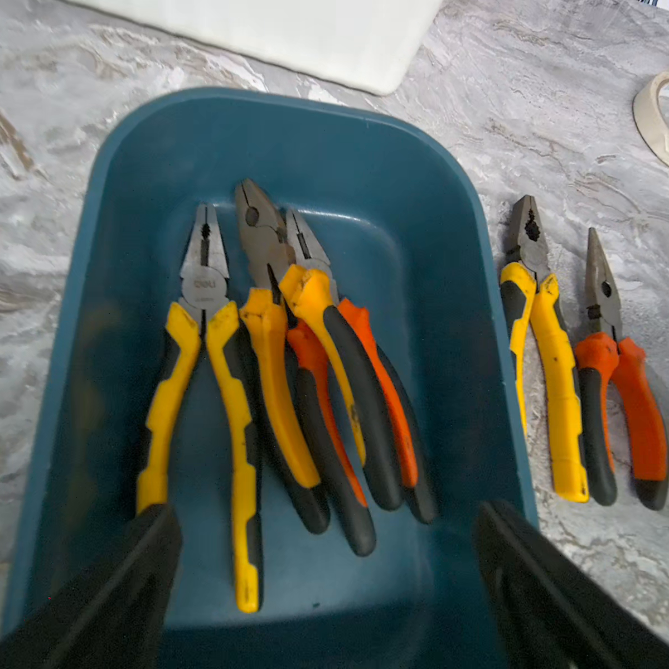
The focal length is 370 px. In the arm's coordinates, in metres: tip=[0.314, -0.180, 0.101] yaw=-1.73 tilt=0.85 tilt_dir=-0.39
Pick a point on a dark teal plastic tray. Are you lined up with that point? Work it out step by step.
Dark teal plastic tray: pixel (393, 607)
Going straight down, the gripper lands at: (286, 500)
Offset right in the image ~ 0.052 m
Offset up in the image ~ -0.043 m
Image right, in the arm's axes = (cos(yaw), sin(yaw)) = (cos(-1.73), sin(-1.73)) = (-0.159, -0.987)
Image up, in the arm's axes = (-sin(yaw), cos(yaw)) = (0.987, -0.159)
Move = offset right * image right + offset up * image up = 0.052 * (-0.159, -0.987) + (-0.043) * (0.987, -0.159) = (-0.051, -0.044) m
Target = tip + move = (0.314, -0.180) + (-0.051, -0.044) = (0.263, -0.224) m
Distance to move = sqrt((-0.051)**2 + (-0.044)**2) = 0.067 m
Lined up (within 0.02 m)? 0.067 >= 0.02, so no
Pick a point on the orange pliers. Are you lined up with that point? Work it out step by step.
Orange pliers: pixel (609, 356)
Going straight down, the gripper lands at: (286, 500)
Offset right in the image ~ 0.185 m
Offset up in the image ~ 0.069 m
Image right, in the arm's axes = (cos(yaw), sin(yaw)) = (cos(-1.73), sin(-1.73)) = (-0.159, -0.987)
Image up, in the arm's axes = (-sin(yaw), cos(yaw)) = (0.987, -0.159)
Move = offset right * image right + offset up * image up = 0.185 * (-0.159, -0.987) + 0.069 * (0.987, -0.159) = (0.039, -0.194) m
Target = tip + move = (0.314, -0.180) + (0.039, -0.194) = (0.353, -0.374) m
Distance to move = sqrt(0.039**2 + (-0.194)**2) = 0.198 m
Lined up (within 0.02 m)? 0.198 >= 0.02, so no
